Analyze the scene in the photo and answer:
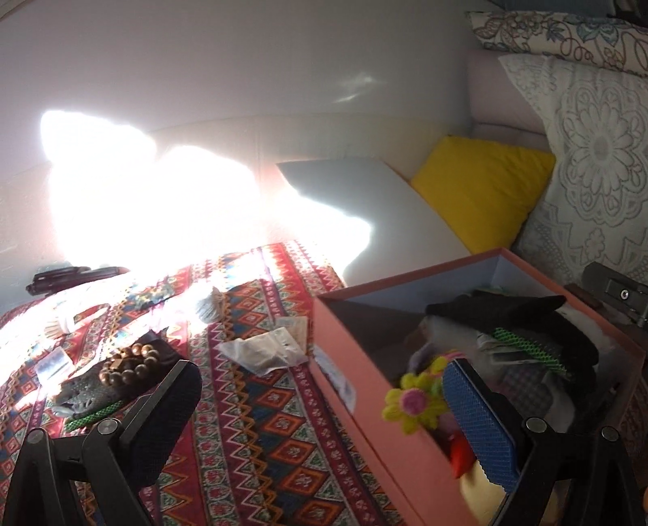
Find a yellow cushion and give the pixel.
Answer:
(478, 190)

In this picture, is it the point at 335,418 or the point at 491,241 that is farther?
the point at 491,241

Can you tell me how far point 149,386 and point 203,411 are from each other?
0.093m

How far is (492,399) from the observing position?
66mm

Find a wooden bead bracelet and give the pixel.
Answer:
(130, 364)

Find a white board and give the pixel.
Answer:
[385, 202]

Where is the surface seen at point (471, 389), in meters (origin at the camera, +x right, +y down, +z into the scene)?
(0.055, 0.045, 0.076)

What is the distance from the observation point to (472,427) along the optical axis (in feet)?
0.224

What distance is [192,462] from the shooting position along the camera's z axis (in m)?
0.180

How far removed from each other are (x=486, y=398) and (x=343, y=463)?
19.7 centimetres

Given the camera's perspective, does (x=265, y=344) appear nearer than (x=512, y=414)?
No

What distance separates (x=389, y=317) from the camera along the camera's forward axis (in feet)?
0.911

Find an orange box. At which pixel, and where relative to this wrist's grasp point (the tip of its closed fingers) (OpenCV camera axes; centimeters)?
(377, 441), offset (4.6, 11.0, 4.5)

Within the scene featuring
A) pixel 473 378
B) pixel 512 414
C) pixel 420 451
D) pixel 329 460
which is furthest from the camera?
pixel 329 460

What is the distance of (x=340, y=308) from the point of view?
24.7 cm

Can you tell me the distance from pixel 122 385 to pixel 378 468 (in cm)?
31.4

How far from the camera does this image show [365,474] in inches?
7.26

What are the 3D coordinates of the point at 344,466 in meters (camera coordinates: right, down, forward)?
(0.021, 0.192, 0.194)

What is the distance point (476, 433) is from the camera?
64 mm

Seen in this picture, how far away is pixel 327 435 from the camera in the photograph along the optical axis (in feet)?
0.734

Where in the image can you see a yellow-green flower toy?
(413, 401)

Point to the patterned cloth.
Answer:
(259, 425)

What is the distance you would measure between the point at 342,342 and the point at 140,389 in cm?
27.3
